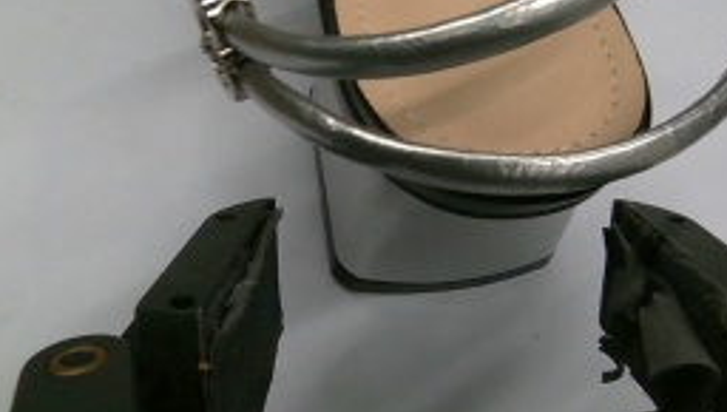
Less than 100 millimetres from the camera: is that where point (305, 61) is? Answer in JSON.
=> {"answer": true}
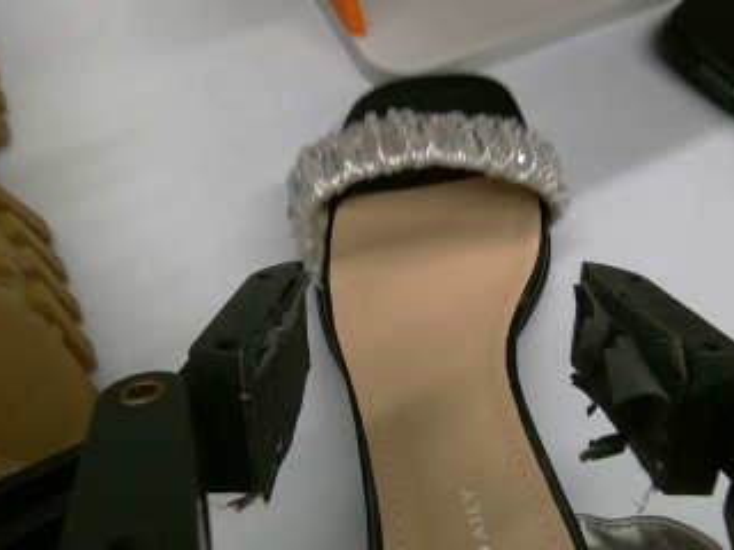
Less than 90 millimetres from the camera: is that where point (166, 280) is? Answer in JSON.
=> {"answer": false}
